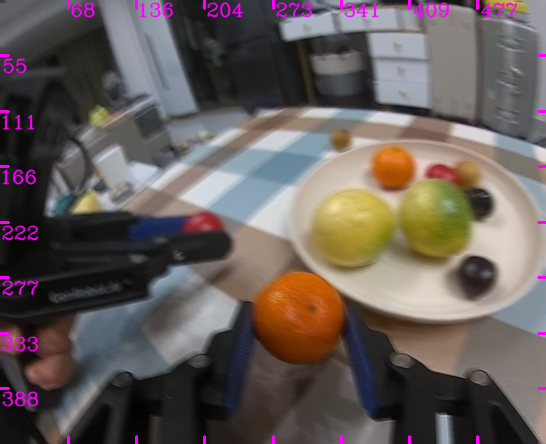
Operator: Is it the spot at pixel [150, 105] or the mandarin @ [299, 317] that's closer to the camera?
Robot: The mandarin @ [299, 317] is closest.
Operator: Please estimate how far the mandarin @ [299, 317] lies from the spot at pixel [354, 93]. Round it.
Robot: Around 71 inches.
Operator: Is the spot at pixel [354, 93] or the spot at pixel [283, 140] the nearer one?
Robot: The spot at pixel [283, 140] is nearer.
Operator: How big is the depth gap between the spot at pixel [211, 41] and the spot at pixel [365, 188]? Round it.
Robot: It's 70 inches deeper.
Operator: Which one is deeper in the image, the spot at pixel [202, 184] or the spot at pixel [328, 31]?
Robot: The more distant is the spot at pixel [328, 31].
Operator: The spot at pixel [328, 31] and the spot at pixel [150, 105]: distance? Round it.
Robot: 48 inches
